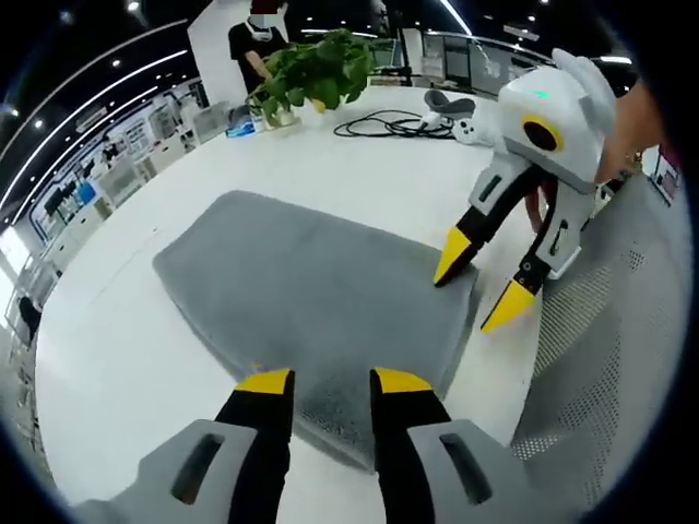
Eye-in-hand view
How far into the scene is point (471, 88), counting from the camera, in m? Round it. About 3.94 m.
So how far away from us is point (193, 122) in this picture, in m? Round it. About 1.76 m.
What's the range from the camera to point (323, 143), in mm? About 472 mm.
